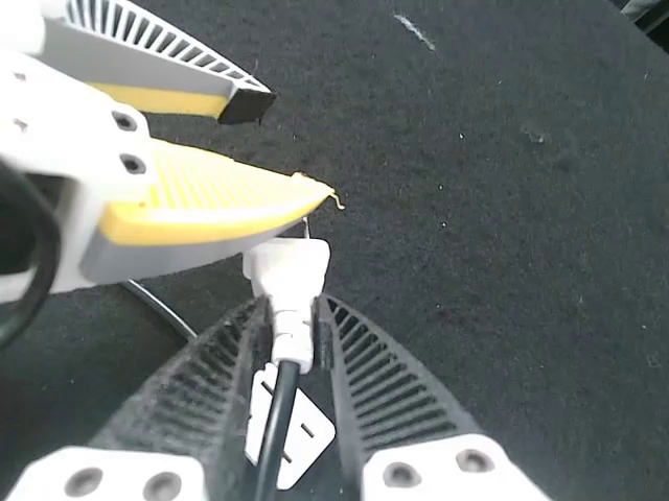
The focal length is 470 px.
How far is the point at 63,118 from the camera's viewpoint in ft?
0.239

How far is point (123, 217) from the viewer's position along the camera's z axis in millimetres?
77

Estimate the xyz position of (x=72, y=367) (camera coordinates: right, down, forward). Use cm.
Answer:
(-9.9, 4.8, 18.4)

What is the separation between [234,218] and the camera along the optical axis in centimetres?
9.4

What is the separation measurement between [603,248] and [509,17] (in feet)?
0.573

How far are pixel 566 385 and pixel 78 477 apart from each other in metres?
0.221

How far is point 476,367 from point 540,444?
4.2 centimetres

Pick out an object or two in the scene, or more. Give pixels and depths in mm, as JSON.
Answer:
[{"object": "white two-prong plug", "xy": [287, 269], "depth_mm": 131}]

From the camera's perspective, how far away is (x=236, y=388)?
0.093 m

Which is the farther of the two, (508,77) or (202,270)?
(508,77)

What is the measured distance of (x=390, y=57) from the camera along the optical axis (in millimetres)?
288

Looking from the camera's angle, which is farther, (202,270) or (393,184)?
(393,184)

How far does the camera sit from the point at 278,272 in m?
0.131

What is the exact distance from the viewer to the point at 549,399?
0.224m

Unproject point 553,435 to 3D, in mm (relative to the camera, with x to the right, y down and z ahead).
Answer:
(102, 87, 217)

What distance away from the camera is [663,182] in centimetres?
29.9

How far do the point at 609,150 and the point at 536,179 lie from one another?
6.4 cm

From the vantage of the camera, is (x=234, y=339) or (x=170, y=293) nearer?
(x=234, y=339)
